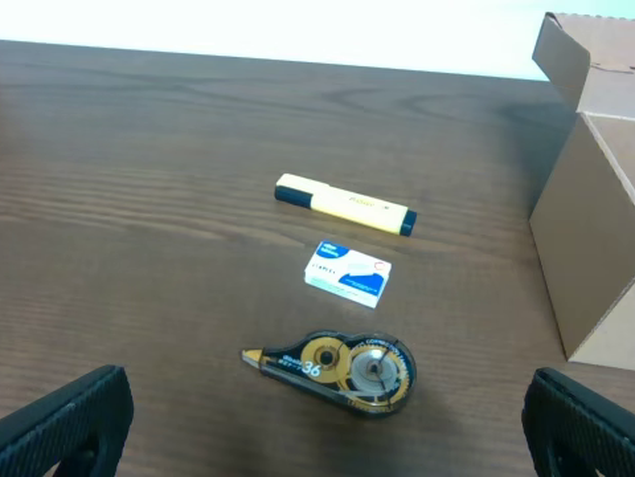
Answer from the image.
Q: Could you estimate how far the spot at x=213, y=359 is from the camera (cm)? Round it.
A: 25 cm
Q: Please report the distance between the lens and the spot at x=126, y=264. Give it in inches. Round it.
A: 12 in
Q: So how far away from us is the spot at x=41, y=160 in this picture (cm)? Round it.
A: 40 cm
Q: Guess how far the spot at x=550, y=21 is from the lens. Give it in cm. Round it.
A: 33 cm
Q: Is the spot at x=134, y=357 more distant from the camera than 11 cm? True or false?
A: true
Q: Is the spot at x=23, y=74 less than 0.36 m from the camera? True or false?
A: false
